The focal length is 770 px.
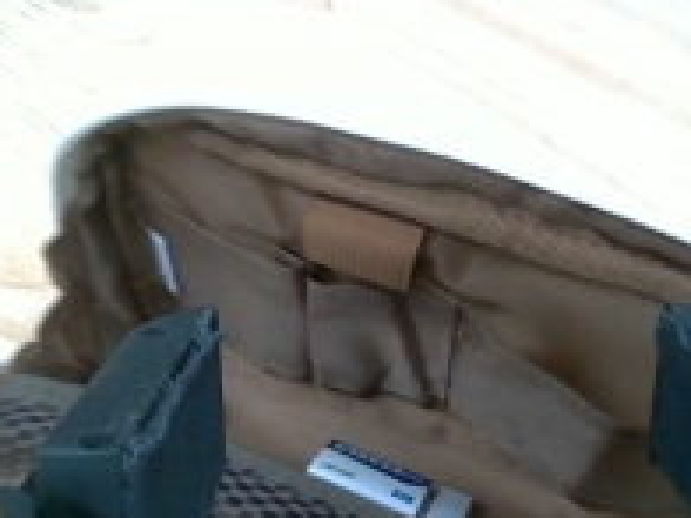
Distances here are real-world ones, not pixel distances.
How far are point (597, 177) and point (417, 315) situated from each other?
0.126 m

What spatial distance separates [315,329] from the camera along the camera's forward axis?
0.195 meters

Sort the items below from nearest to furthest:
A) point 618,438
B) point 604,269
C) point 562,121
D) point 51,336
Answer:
point 604,269
point 618,438
point 51,336
point 562,121

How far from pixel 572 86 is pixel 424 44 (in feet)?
0.201

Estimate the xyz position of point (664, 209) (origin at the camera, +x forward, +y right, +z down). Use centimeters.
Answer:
(26.3, 11.1, -1.7)

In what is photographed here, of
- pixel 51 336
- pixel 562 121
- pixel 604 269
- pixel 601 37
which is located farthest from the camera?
pixel 601 37

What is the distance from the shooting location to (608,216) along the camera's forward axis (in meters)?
0.134

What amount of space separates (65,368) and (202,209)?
0.056 meters

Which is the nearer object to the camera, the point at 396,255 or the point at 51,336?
the point at 396,255

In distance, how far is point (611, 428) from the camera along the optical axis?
0.542 feet

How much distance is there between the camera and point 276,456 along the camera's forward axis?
0.715 feet

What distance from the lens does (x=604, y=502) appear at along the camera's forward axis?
7.64 inches

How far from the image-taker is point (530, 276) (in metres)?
0.153

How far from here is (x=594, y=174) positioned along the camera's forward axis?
273 millimetres

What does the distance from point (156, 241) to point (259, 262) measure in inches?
1.42

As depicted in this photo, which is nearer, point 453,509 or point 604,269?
point 604,269

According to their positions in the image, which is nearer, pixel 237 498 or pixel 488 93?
pixel 237 498

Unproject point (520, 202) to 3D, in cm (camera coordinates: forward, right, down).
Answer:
(14.2, 3.2, -1.0)

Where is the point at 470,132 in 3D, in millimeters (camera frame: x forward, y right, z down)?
(286, 47, -47)

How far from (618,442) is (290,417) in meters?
0.095

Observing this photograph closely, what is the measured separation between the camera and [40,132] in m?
0.296

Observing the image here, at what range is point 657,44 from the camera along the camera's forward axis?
307mm

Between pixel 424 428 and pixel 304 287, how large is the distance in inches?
2.48
